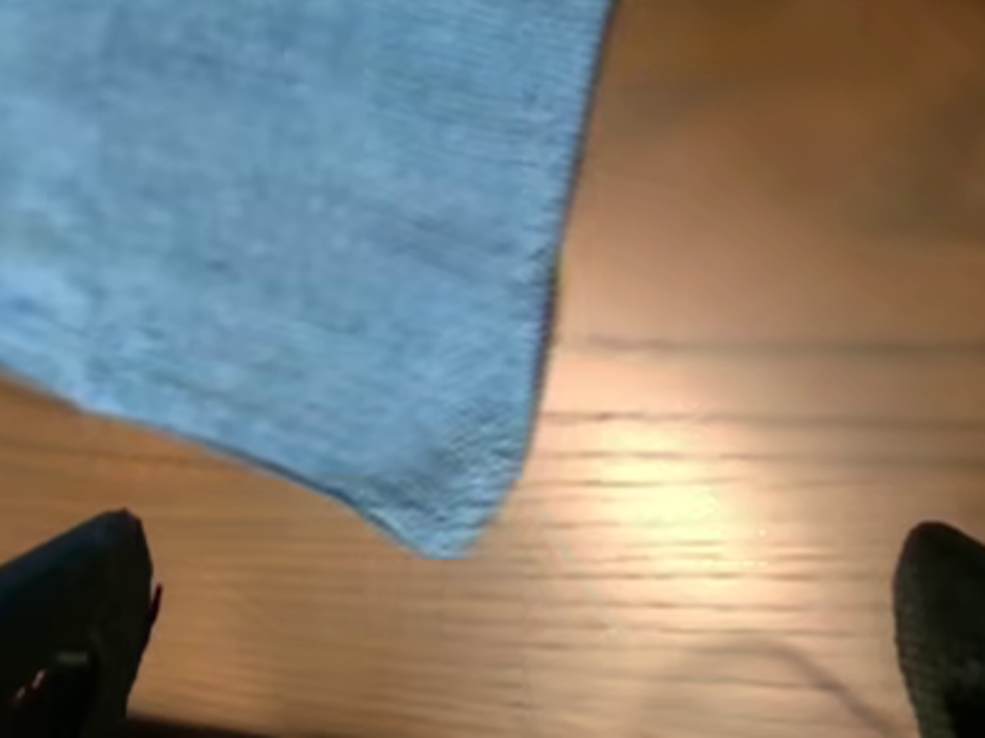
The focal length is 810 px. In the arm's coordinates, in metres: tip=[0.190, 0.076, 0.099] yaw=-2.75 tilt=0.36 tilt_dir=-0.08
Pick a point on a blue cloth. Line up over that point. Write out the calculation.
Blue cloth: pixel (189, 73)
Where the gripper would land: (663, 317)
Offset right in the picture ≈ -0.135 m
Offset up in the picture ≈ 0.057 m
Picture right, in the arm's axes = (cos(yaw), sin(yaw)) = (cos(-2.75), sin(-2.75)) = (-0.924, -0.382)
Picture up, in the arm's axes = (-sin(yaw), cos(yaw)) = (0.382, -0.924)
Move = offset right × picture right + offset up × picture up = -0.135 × (-0.924, -0.382) + 0.057 × (0.382, -0.924) = (0.147, -0.001) m
New position = tip + move = (0.190, 0.076) + (0.147, -0.001) = (0.337, 0.075) m
Distance to move = √(0.147² + (-0.001)²) = 0.147 m
Lined up before the move (within 0.02 m)? 0.147 ≥ 0.02, so no
